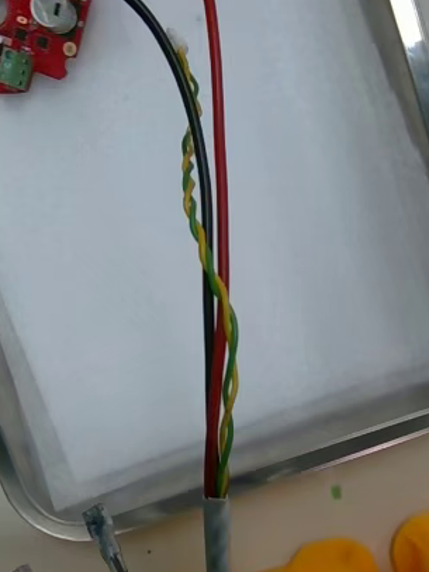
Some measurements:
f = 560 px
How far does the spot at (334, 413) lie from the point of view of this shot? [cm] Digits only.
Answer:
28.6
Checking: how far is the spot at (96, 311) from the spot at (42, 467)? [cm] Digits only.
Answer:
9.0
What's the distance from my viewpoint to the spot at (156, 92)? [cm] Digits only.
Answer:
28.0
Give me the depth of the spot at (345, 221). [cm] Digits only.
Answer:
28.4
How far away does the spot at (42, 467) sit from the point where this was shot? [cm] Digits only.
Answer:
29.2
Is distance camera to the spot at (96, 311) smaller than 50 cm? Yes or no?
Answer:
yes
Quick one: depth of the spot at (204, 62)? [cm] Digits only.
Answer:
28.0
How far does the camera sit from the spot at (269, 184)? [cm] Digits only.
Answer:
28.3
